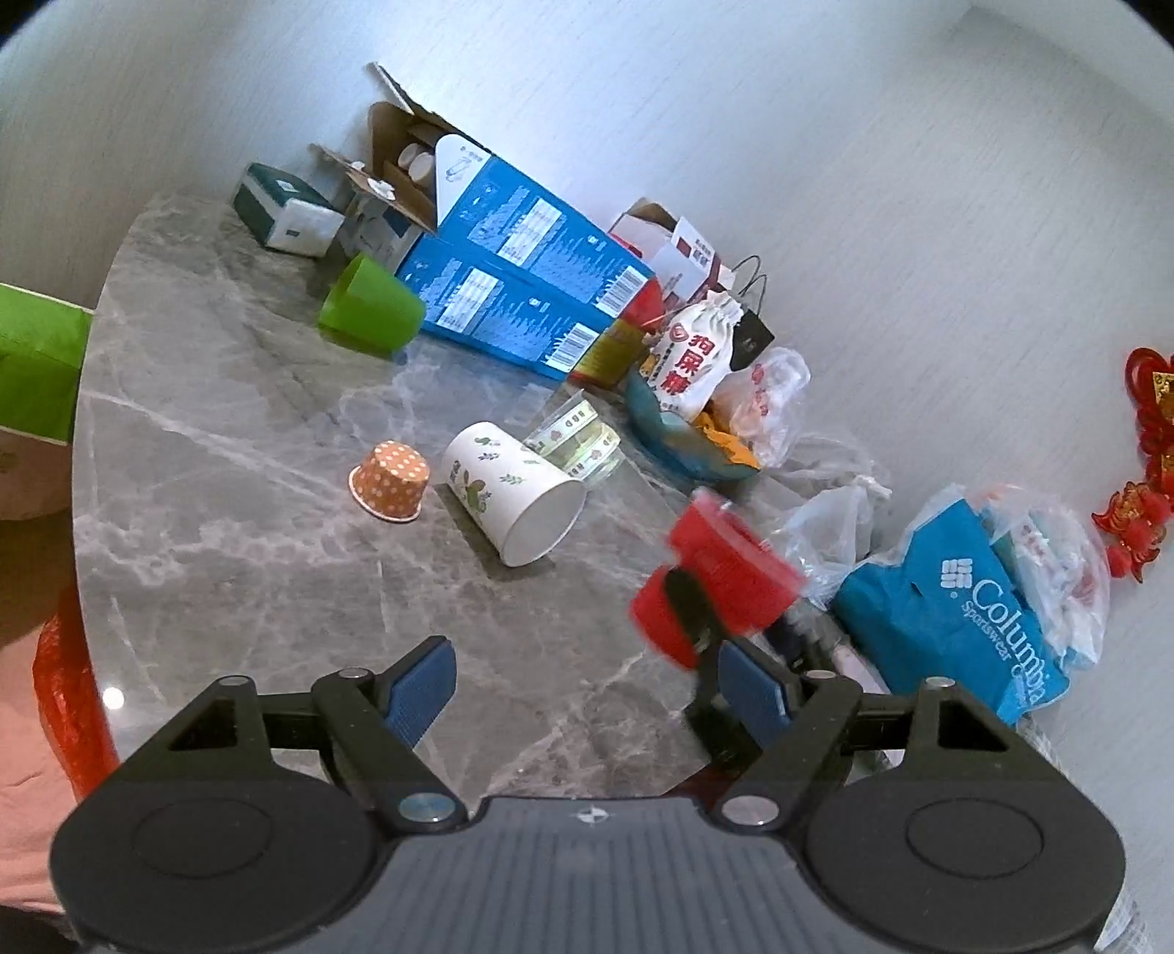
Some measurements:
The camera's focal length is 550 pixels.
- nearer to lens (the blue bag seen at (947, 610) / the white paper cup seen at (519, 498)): white paper cup
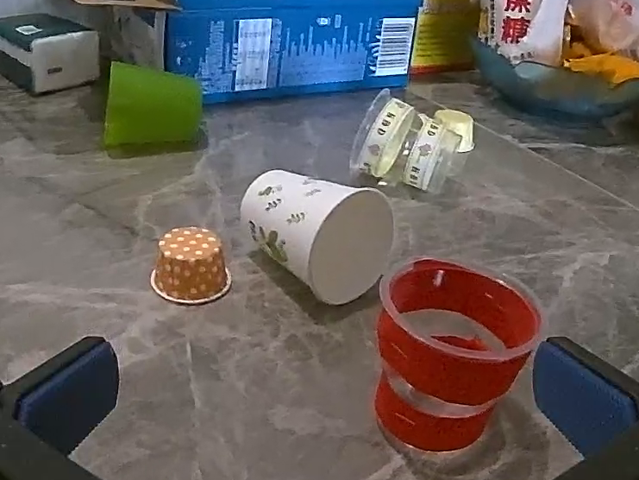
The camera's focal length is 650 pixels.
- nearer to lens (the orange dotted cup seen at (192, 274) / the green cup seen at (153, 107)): orange dotted cup
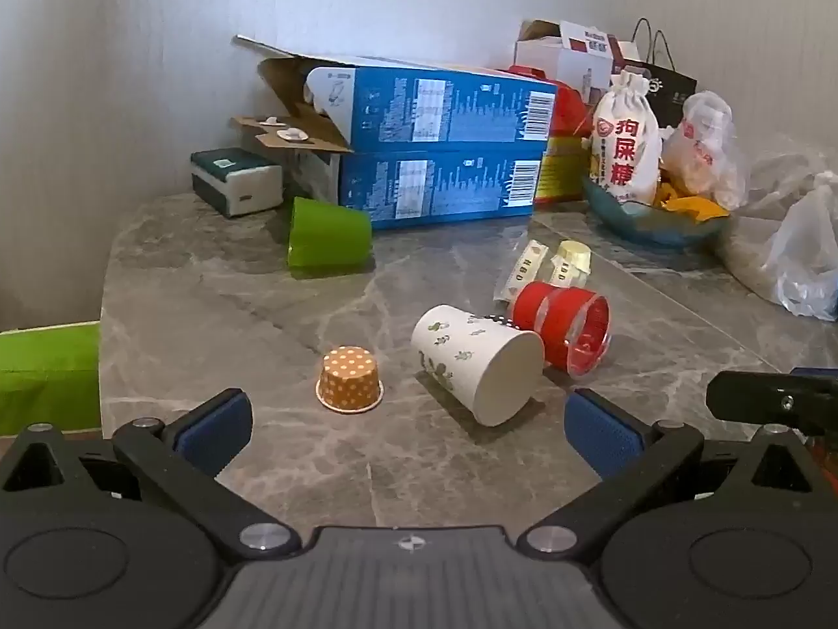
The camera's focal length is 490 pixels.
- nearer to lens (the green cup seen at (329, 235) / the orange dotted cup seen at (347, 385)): orange dotted cup
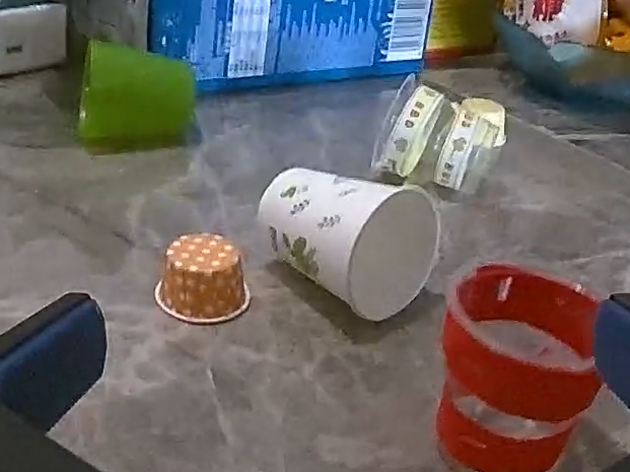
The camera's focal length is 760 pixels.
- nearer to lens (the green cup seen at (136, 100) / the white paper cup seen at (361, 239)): white paper cup
